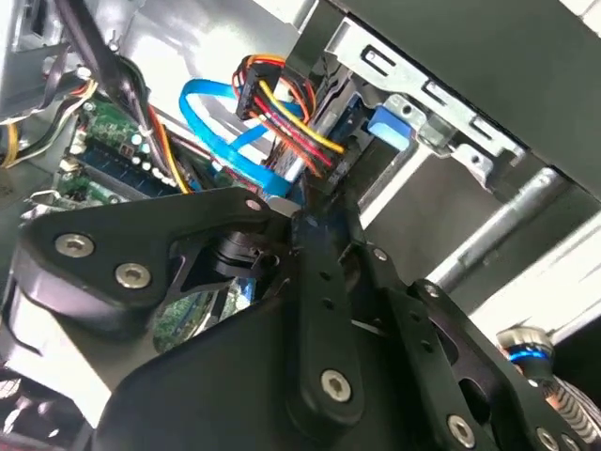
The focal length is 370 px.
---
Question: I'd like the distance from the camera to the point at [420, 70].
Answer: Roughly 122 mm.

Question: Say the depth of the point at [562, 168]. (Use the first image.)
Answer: Roughly 132 mm.

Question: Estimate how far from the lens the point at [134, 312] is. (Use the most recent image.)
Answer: Roughly 67 mm.

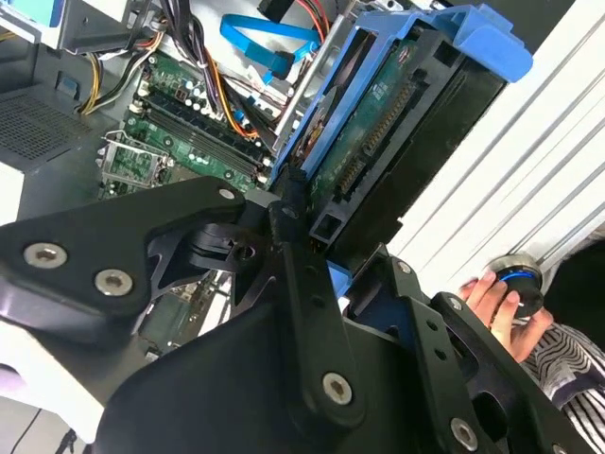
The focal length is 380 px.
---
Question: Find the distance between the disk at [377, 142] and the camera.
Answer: Roughly 114 mm.

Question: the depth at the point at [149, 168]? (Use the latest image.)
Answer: Roughly 428 mm.

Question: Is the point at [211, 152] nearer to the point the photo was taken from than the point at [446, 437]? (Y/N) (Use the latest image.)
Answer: N.

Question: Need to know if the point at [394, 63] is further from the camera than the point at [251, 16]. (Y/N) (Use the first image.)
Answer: N.

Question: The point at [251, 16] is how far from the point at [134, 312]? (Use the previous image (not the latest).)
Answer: Roughly 260 mm.

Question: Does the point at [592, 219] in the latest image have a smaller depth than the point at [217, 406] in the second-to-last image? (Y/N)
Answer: N.

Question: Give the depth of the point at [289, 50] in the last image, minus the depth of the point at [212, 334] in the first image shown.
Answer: 301 mm.

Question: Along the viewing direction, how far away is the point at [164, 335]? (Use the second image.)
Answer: Roughly 412 mm.

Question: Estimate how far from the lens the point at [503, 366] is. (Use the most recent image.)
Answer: Roughly 99 mm.

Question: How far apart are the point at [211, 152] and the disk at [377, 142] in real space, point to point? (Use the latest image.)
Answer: Roughly 325 mm.

